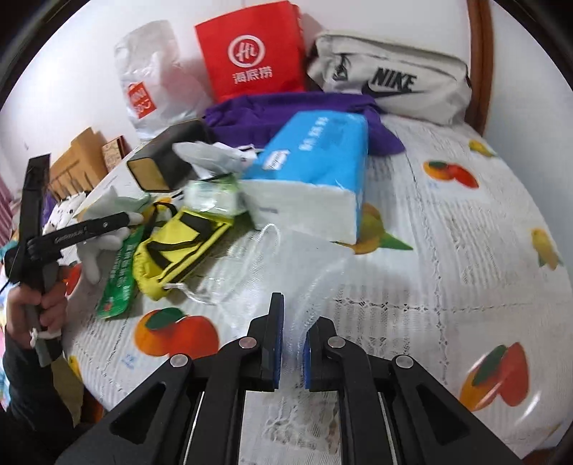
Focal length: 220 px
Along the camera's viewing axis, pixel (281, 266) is 16.3 cm out.
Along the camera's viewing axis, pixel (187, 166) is 28.8 cm out.
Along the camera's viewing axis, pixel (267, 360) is 7.1 cm out.
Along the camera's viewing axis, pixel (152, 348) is 13.2 cm out.
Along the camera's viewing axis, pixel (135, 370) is 11.9 cm out.
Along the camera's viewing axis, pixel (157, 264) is 16.1 cm out.
